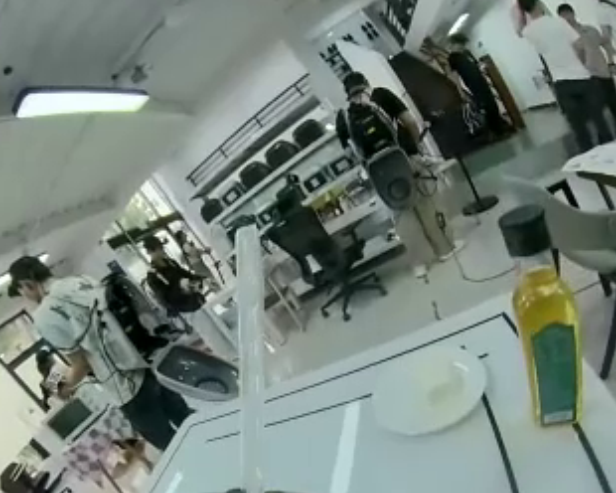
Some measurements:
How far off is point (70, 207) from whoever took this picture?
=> 346.1 cm
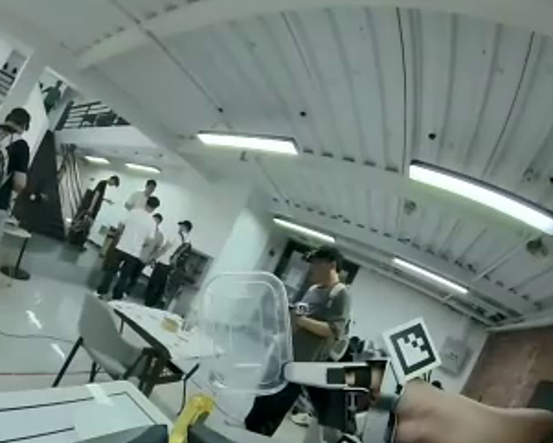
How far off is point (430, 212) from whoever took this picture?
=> 370.4 cm
